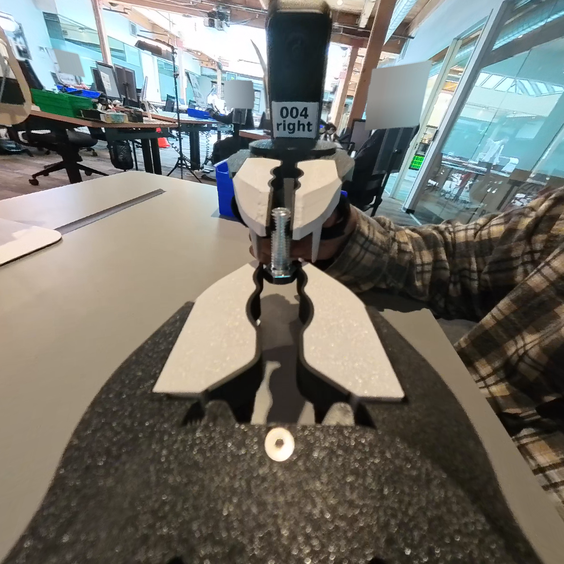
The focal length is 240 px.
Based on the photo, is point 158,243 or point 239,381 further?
point 158,243

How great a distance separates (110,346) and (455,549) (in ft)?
0.870

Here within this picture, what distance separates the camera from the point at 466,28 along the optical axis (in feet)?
10.408

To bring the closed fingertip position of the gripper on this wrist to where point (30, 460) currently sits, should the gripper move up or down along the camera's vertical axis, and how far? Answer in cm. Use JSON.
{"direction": "down", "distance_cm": 12.1}

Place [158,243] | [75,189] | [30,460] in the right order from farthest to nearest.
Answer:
[75,189], [158,243], [30,460]

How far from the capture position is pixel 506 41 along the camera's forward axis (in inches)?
107.16

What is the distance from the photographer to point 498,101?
9.123ft

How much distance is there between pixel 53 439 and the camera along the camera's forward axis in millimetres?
159

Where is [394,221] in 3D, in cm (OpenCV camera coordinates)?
(167.5, -90.4, 351.0)

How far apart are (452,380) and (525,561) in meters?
0.267

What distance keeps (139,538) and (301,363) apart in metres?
0.047

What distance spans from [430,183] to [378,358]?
4684 millimetres

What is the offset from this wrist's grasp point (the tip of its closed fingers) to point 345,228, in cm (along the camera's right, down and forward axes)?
(7.0, -4.8, 11.4)

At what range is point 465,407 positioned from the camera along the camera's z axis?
23.0cm

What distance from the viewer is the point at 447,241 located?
34.7cm

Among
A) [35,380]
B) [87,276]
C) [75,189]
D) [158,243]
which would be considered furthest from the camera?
[75,189]

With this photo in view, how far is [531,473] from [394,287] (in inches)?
8.82

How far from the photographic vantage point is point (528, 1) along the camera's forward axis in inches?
98.07

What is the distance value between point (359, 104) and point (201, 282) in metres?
4.032

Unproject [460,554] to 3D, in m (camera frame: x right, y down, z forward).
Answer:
(0.028, 0.043, 0.037)

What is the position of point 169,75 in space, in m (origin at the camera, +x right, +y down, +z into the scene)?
(-2.326, -4.279, 4.899)

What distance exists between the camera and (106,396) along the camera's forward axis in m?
0.061

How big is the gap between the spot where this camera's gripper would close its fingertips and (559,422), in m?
0.287

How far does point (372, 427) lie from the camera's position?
0.058 meters

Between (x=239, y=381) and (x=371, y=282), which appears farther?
(x=371, y=282)

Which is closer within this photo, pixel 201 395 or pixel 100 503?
pixel 100 503

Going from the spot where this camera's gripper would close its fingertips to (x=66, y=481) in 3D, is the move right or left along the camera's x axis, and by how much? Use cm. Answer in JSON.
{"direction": "left", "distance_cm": 4.2}
